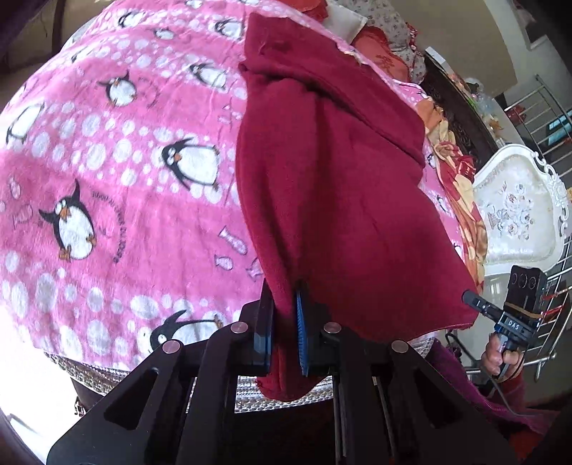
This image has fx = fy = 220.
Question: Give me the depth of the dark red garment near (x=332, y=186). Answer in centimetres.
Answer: The estimated depth of the dark red garment near (x=332, y=186) from the camera is 21.2 centimetres.

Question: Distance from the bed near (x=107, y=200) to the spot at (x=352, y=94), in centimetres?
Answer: The actual distance between the spot at (x=352, y=94) and the bed near (x=107, y=200) is close to 35.2 centimetres.

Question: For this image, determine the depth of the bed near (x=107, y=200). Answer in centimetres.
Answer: The bed near (x=107, y=200) appears at a camera distance of 12.2 centimetres.

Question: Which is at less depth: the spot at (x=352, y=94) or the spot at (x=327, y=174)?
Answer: Between the spot at (x=352, y=94) and the spot at (x=327, y=174), the one closer to the camera is the spot at (x=327, y=174).

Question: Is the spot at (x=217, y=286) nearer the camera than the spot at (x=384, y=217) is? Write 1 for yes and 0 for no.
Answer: 1

